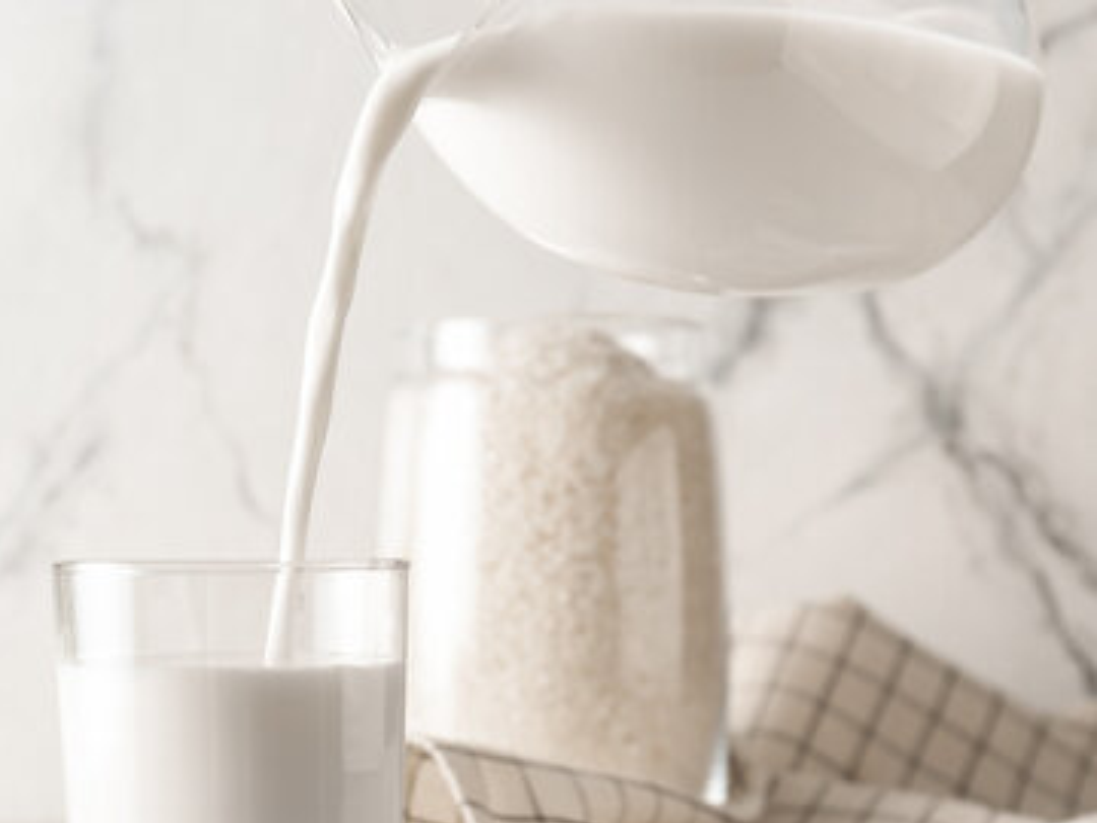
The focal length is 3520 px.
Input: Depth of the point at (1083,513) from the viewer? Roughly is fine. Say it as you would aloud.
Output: four feet
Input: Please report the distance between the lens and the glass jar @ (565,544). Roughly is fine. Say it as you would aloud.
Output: four feet
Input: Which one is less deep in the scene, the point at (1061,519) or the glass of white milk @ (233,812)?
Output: the glass of white milk @ (233,812)
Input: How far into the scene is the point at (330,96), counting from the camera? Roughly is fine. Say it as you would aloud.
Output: four feet
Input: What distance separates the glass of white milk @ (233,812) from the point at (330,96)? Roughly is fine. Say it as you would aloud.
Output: two feet
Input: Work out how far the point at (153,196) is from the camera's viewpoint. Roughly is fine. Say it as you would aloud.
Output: four feet
